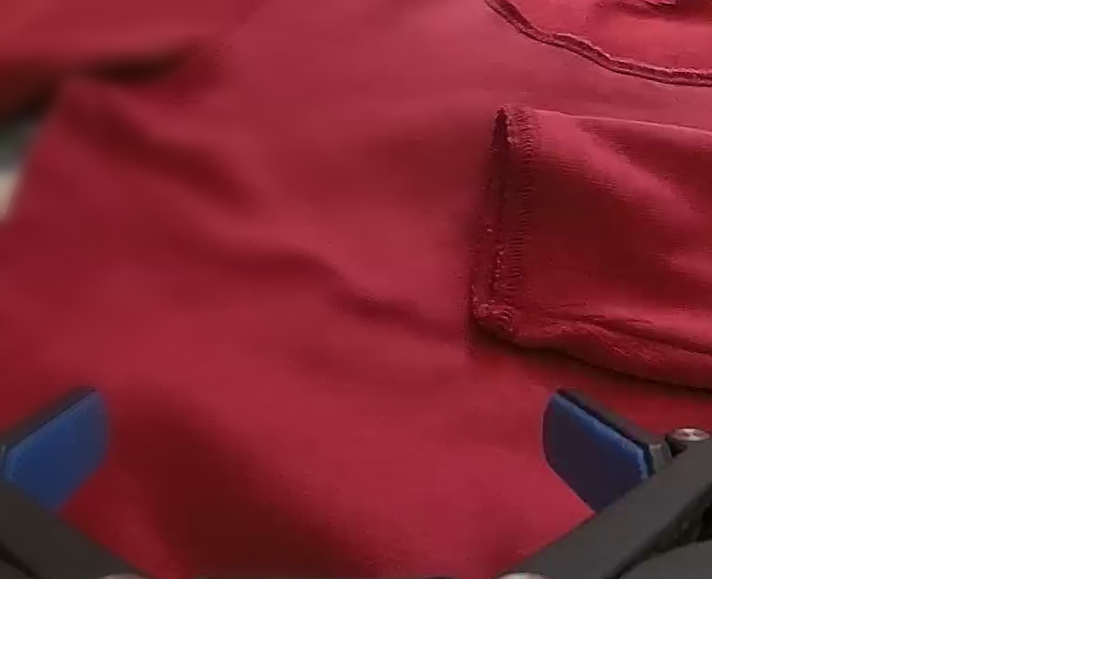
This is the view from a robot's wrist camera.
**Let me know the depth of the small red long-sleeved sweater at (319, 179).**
Looks like 24.1 centimetres.

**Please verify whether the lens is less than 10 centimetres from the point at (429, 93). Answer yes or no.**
no

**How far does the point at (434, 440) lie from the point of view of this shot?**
Estimated at 18.6 centimetres.

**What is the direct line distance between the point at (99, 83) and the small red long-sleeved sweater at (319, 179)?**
~10.2 centimetres

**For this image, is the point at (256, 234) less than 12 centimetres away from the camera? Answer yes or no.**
no

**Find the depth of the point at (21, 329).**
Estimated at 20.4 centimetres.

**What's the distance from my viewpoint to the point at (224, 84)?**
The camera is 26.5 centimetres from the point at (224, 84).

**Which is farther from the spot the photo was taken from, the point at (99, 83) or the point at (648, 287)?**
I think the point at (99, 83).

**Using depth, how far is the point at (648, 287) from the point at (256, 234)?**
Close to 13.1 centimetres.

